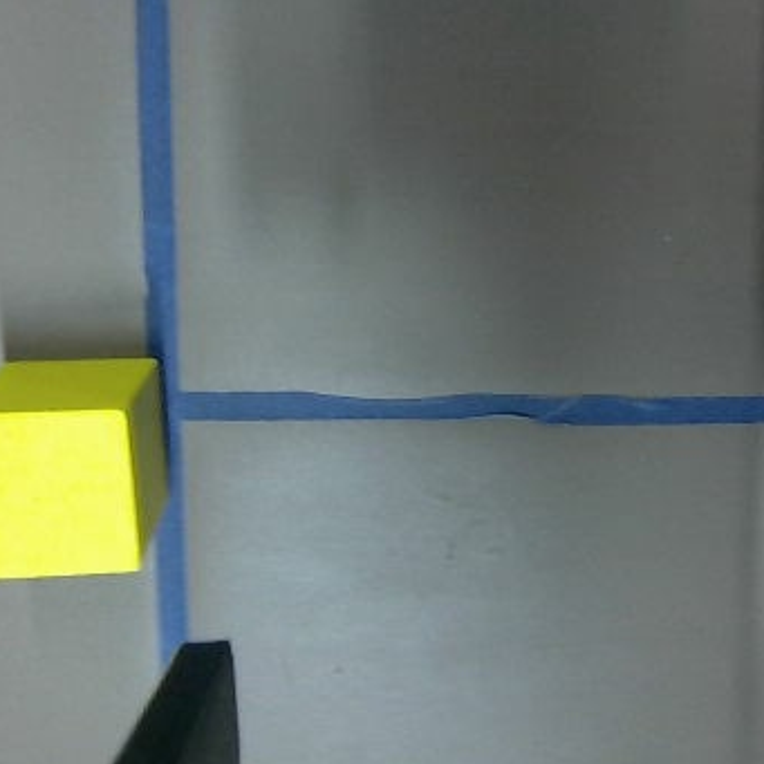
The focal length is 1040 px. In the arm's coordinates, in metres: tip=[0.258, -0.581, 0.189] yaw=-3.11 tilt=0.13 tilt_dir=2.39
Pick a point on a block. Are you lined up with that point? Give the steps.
Block: pixel (57, 440)
Spot straight below the gripper: (447, 344)
Gap right in the picture ≈ -0.115 m
Gap up in the picture ≈ -0.012 m
Picture right, in the arm's axes = (cos(yaw), sin(yaw)) = (cos(-3.11), sin(-3.11)) = (-1.000, -0.032)
Picture up, in the arm's axes = (-sin(yaw), cos(yaw)) = (0.032, -1.000)
Move = gap right × picture right + gap up × picture up = -0.115 × (-1.000, -0.032) + (-0.012) × (0.032, -1.000) = (0.115, 0.016) m
New position = tip + move = (0.258, -0.581) + (0.115, 0.016) = (0.373, -0.565) m
Distance to move = √(0.115² + 0.016²) = 0.116 m
Lined up (within 0.02 m)? 0.116 ≥ 0.02, so no
